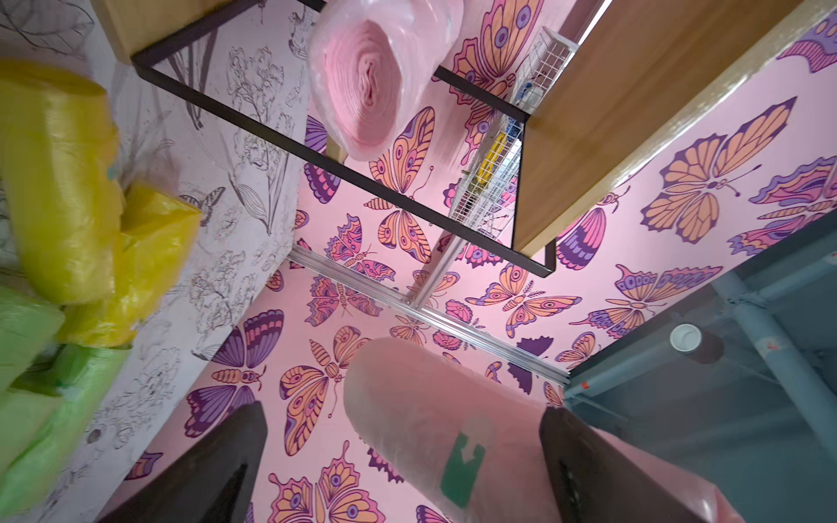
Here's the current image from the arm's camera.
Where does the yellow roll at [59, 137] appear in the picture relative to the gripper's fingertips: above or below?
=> above
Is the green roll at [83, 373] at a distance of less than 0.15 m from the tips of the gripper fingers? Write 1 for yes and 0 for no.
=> 0
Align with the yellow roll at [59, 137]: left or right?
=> left
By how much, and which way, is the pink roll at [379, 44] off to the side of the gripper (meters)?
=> left: 0.010
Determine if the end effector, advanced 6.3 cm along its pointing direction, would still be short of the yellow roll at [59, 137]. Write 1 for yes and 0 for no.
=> 1
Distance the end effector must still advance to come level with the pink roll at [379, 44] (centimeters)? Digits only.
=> 8.3
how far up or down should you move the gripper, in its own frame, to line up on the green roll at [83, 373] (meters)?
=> down: 0.111
